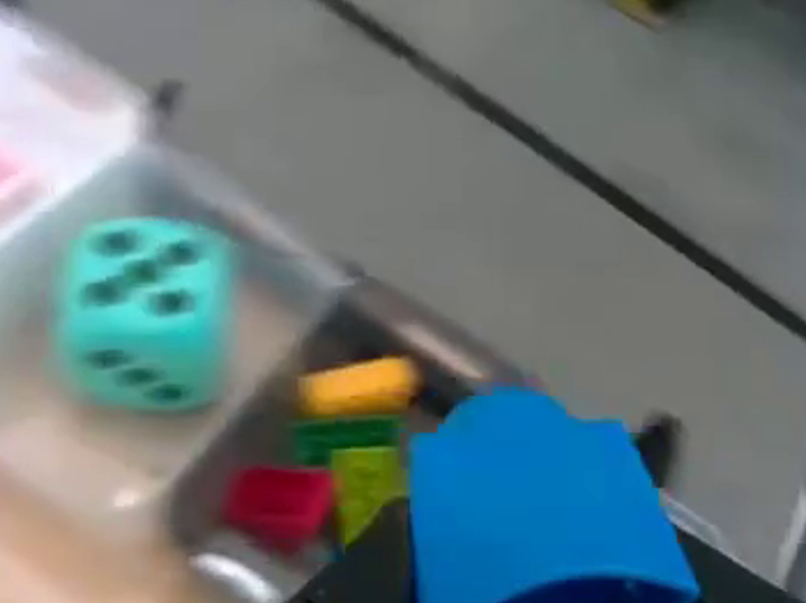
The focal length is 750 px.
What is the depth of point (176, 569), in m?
0.410
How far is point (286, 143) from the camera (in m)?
1.749
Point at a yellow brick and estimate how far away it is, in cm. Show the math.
Location: (371, 385)
Opposite edges: (300, 389), (417, 384)
Apparent span = √((417 - 300)² + (389 - 384)²) = 117 px
Physical span ≈ 7.5 cm
Depth = focal length · physical span / apparent span = 750 · 7.5 / 117 = 48.1 cm
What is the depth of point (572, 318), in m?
1.776
